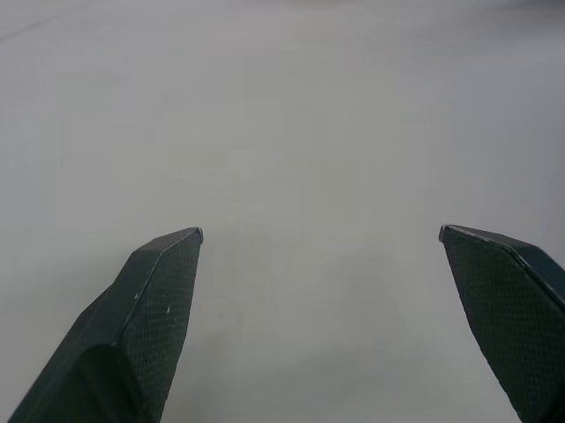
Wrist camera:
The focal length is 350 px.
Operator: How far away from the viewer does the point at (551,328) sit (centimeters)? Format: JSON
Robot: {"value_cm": 6.0}
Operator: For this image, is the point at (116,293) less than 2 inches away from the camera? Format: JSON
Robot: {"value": false}
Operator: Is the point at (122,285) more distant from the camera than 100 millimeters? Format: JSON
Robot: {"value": false}
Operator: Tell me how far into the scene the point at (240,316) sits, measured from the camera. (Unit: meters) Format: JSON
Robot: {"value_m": 0.107}
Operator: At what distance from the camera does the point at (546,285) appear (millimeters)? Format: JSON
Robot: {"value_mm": 63}
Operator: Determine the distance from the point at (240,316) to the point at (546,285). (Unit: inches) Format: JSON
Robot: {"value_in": 3.1}
